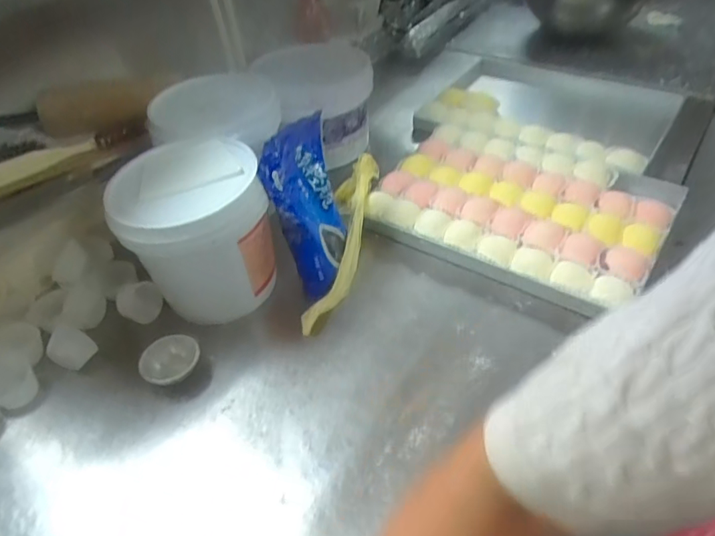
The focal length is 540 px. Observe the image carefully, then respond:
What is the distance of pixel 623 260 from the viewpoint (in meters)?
0.71

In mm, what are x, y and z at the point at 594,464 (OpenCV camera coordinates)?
(110, 91, 249)

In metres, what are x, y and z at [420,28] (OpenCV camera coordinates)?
(0.112, -0.425, 0.951)

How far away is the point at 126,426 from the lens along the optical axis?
63.6 cm

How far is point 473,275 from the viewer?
756mm

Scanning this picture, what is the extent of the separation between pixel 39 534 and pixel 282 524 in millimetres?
252

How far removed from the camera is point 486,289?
2.471 ft

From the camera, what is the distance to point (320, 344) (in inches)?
27.60

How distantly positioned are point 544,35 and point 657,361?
3.310ft

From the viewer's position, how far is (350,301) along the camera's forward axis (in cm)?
74.6

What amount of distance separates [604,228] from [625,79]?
1.320 ft

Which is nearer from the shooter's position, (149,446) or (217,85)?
(149,446)

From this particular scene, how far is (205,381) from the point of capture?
66.9 centimetres

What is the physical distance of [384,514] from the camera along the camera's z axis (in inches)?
21.93

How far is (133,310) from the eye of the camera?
72.1cm

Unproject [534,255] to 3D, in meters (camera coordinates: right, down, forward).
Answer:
(0.243, -0.017, 0.735)

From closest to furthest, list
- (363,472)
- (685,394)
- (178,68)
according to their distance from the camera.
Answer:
(685,394)
(363,472)
(178,68)

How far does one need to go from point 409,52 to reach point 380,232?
459 mm

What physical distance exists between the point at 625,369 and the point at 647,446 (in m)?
0.03

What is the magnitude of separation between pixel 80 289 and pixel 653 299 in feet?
2.28

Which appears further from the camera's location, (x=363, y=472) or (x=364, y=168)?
(x=364, y=168)

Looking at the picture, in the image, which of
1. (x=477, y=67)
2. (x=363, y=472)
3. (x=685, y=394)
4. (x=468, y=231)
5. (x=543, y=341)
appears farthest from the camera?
(x=477, y=67)

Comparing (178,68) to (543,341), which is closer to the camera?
(543,341)
